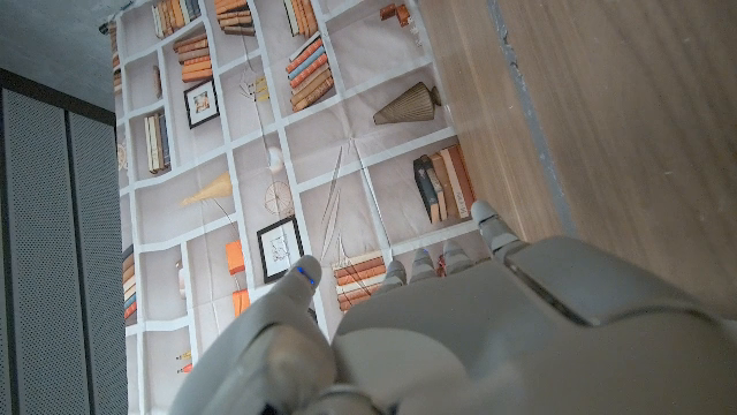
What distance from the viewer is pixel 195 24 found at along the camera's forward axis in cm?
70.9

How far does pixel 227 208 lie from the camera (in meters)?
0.59

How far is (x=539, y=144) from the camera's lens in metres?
0.23

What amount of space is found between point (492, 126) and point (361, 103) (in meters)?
0.30

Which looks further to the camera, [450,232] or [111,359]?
[111,359]

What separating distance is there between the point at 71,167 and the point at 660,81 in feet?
6.05

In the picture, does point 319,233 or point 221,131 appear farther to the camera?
point 221,131

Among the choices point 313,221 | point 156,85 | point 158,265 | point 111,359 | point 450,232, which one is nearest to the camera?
point 450,232

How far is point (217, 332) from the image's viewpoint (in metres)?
0.55

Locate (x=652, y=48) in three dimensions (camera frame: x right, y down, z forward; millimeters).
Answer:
(131, -68, 116)

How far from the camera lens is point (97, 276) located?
117.6cm

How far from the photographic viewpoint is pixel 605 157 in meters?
0.16

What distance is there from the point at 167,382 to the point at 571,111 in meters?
0.80

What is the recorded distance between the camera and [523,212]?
294mm

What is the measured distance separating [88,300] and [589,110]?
170.0cm

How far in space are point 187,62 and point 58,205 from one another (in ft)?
3.31

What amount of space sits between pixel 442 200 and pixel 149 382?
0.74m

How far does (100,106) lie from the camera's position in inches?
53.18

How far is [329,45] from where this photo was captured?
583mm

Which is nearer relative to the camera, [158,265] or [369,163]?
[369,163]

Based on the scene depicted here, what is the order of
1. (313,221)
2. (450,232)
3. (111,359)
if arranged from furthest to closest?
(111,359) > (313,221) > (450,232)

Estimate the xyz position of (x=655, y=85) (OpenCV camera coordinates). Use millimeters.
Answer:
(135, -54, 119)

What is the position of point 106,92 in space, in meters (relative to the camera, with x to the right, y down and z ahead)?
(-1.275, -0.555, 1.277)
